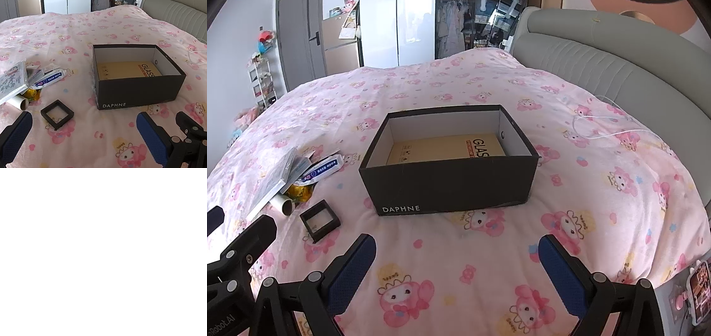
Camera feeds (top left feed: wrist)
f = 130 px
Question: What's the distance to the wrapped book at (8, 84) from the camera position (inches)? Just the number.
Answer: 12.2

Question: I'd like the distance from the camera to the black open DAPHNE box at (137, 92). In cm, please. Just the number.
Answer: 36.7

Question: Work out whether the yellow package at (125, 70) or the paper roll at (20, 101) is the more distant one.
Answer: yellow package

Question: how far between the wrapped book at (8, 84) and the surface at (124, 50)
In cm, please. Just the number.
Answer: 46.9

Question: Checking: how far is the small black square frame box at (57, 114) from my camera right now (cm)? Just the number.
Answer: 33.4

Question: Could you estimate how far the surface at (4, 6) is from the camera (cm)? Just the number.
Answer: 167.7

